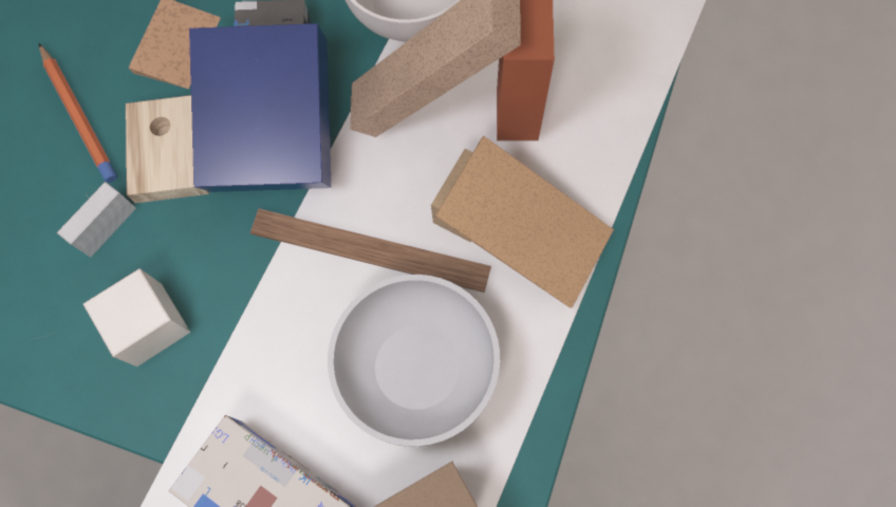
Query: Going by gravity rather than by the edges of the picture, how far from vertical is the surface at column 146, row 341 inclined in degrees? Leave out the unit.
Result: 1
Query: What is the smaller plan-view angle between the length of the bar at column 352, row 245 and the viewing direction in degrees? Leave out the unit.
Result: 71
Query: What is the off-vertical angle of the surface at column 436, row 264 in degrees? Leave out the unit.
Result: 90
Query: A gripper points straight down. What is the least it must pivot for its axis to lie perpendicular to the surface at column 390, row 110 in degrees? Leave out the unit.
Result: 90
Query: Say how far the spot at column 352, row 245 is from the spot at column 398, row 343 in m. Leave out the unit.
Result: 0.086
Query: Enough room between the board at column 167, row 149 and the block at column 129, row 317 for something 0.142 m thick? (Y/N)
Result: N.
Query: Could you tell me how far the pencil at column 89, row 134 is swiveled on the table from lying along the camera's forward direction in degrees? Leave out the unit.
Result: 28
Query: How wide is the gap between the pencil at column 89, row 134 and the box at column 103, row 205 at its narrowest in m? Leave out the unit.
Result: 0.017
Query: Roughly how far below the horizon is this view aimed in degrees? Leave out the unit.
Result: 73
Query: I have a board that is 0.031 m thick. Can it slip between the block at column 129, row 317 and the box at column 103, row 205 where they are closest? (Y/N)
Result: Y.
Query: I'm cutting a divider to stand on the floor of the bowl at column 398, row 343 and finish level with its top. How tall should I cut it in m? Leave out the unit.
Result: 0.041
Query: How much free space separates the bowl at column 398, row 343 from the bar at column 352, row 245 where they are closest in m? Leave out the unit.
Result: 0.021
